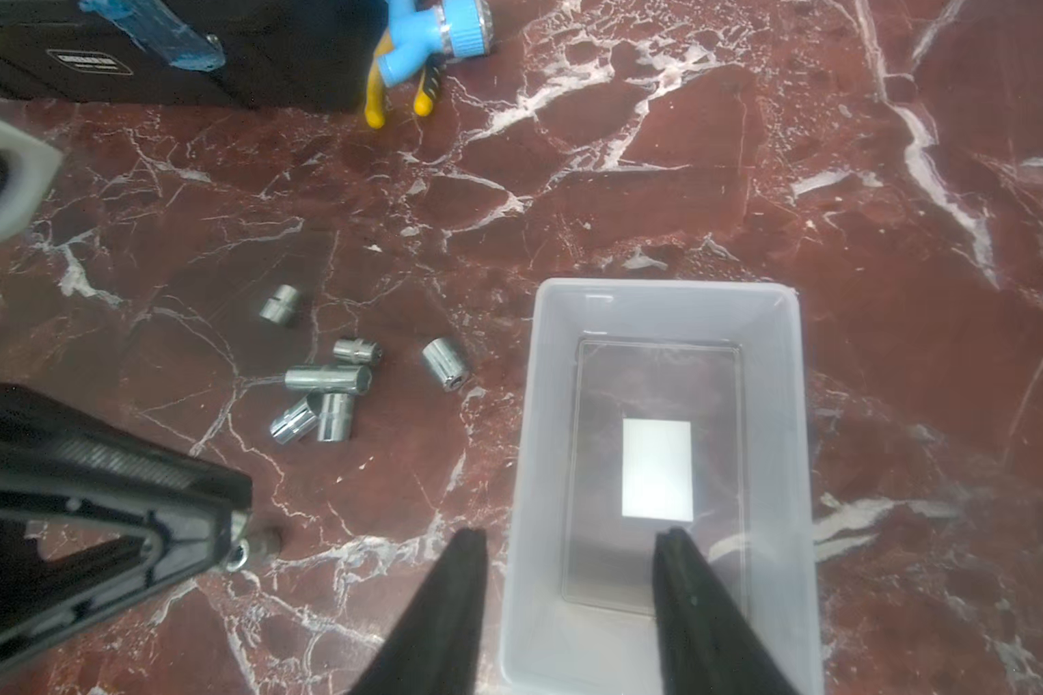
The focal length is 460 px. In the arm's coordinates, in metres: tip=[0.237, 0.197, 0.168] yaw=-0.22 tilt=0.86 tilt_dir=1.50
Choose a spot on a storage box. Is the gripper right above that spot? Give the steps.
Storage box: pixel (666, 375)
Spot straight below the gripper: (618, 515)
Offset right in the picture ≈ 0.029 m
Offset up in the picture ≈ 0.066 m
Picture right, in the arm's axes = (cos(yaw), sin(yaw)) = (cos(-0.22), sin(-0.22)) = (0.976, -0.218)
Picture up, in the arm's axes = (-sin(yaw), cos(yaw)) = (0.218, 0.976)
Move = offset right × picture right + offset up × picture up = 0.029 × (0.976, -0.218) + 0.066 × (0.218, 0.976) = (0.043, 0.058) m
Target = tip + move = (0.237, 0.197) + (0.043, 0.058) = (0.280, 0.255) m
Distance to move = √(0.043² + 0.058²) = 0.072 m
Lined up (within 0.02 m)? 0.072 ≥ 0.02, so no
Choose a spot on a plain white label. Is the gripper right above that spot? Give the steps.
Plain white label: pixel (657, 441)
Spot straight below the gripper: (618, 515)
Offset right in the picture ≈ 0.022 m
Offset up in the picture ≈ 0.034 m
Picture right, in the arm's axes = (cos(yaw), sin(yaw)) = (cos(-0.22), sin(-0.22)) = (0.976, -0.218)
Picture up, in the arm's axes = (-sin(yaw), cos(yaw)) = (0.218, 0.976)
Move = offset right × picture right + offset up × picture up = 0.022 × (0.976, -0.218) + 0.034 × (0.218, 0.976) = (0.029, 0.028) m
Target = tip + move = (0.237, 0.197) + (0.029, 0.028) = (0.266, 0.225) m
Distance to move = √(0.029² + 0.028²) = 0.040 m
Lined up (within 0.02 m)? 0.040 ≥ 0.02, so no
